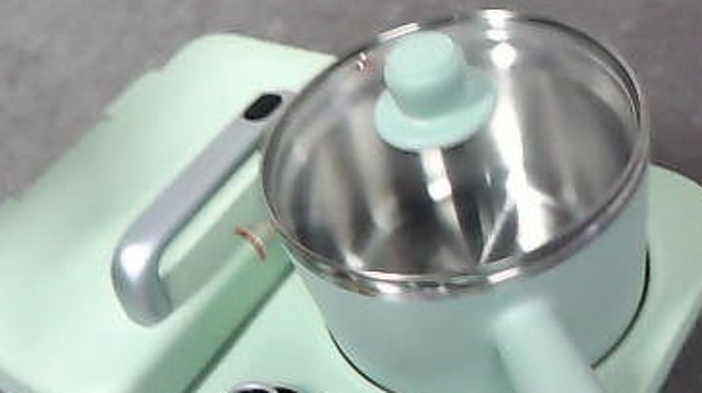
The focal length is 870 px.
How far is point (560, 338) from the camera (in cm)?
31.9
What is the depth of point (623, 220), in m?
0.323
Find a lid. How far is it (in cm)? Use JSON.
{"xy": [459, 153], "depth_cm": 34.4}
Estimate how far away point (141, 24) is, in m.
0.778
